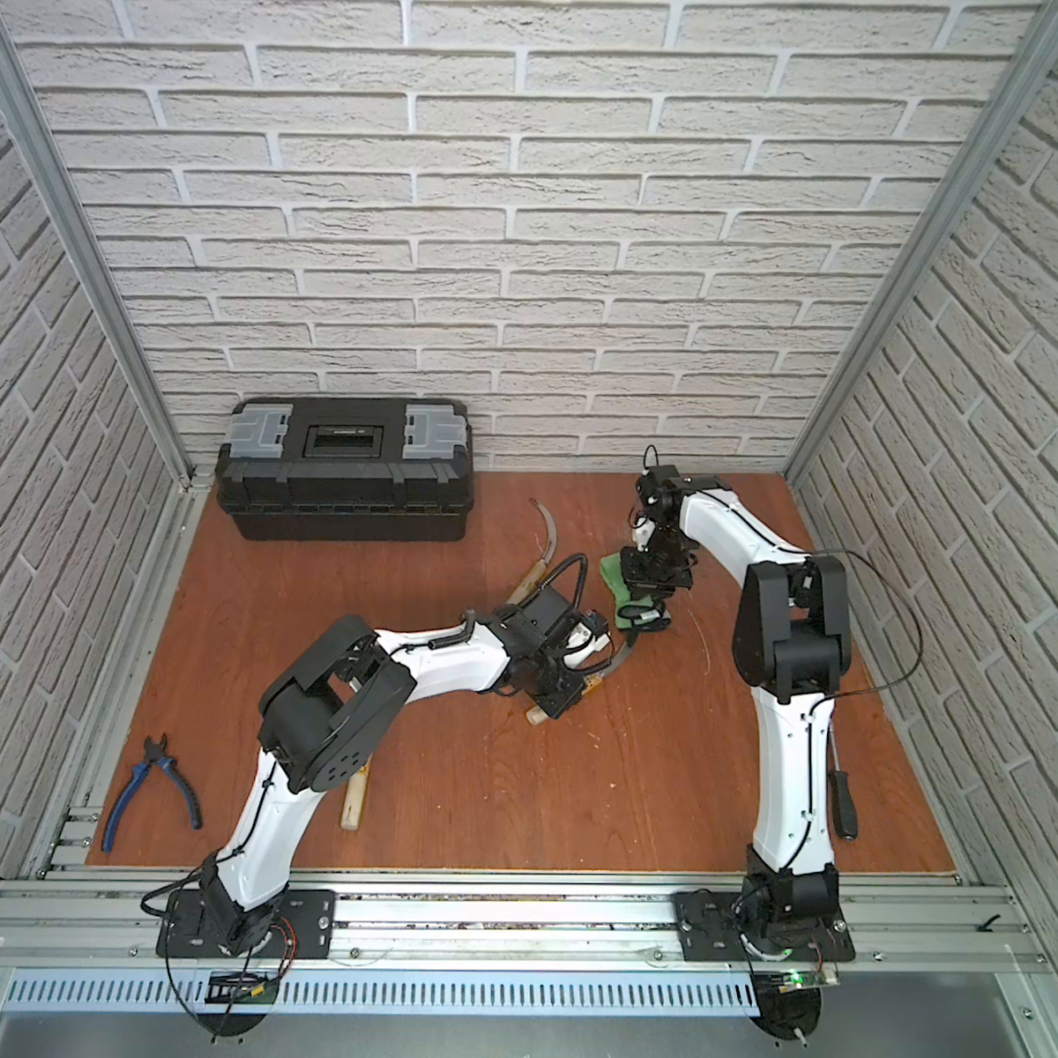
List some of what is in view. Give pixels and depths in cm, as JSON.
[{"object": "blue handled pliers", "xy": [156, 754], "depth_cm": 87.6}, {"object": "black plastic toolbox", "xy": [290, 467], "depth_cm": 99.7}, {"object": "aluminium front rail frame", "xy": [602, 927], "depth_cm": 77.2}]
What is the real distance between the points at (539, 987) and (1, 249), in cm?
106.9
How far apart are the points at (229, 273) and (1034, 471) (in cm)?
108.6
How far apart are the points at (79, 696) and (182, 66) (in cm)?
84.4
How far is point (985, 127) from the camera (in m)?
0.79
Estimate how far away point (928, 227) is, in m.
0.88
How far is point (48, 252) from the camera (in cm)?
85.8
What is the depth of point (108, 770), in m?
0.89
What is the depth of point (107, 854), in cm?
80.7
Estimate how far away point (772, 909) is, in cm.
66.6
